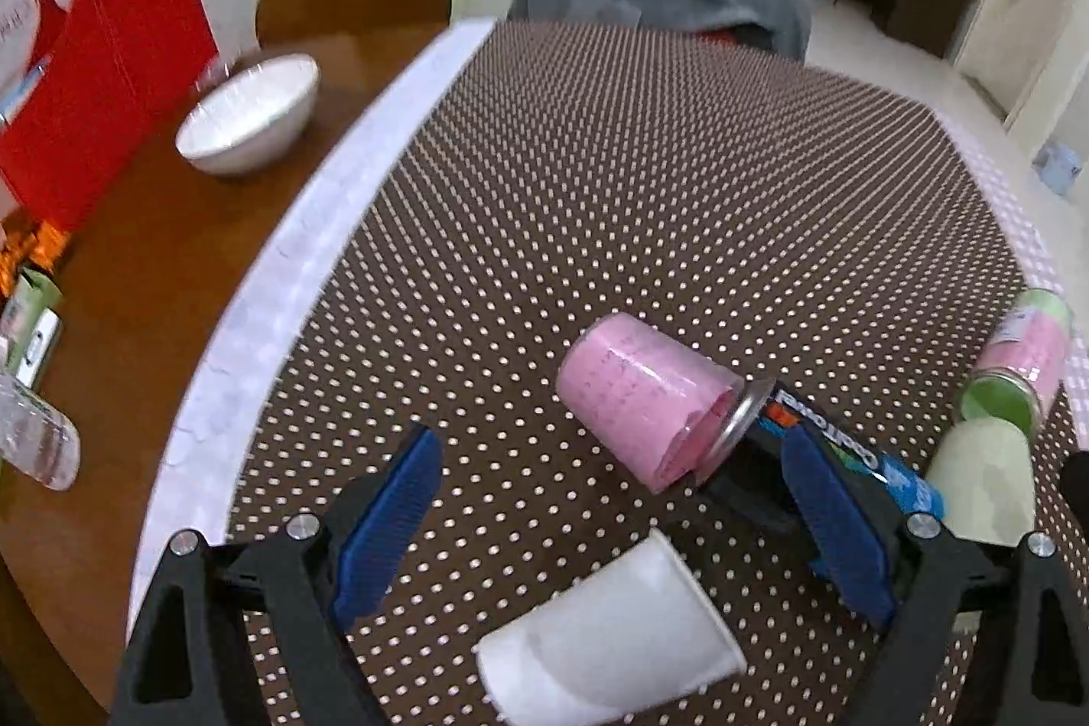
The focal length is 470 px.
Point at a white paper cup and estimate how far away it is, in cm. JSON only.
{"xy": [606, 639], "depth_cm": 13.2}
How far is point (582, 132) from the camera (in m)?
0.38
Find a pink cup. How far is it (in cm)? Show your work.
Position in the image: (645, 394)
Opposite edges: (565, 359), (712, 443)
Span in the image = sqrt((712 - 565)**2 + (443 - 359)**2) = 169 px
Physical span ~ 7.4 cm
Distance from the camera = focal length * physical span / span in the image = 470 * 7.4 / 169 = 20.6 cm
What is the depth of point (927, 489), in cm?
16.8
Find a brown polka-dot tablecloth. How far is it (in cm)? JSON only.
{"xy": [645, 187], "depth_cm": 34.9}
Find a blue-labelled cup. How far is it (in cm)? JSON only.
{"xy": [851, 440], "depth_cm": 17.9}
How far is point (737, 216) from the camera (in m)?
0.34
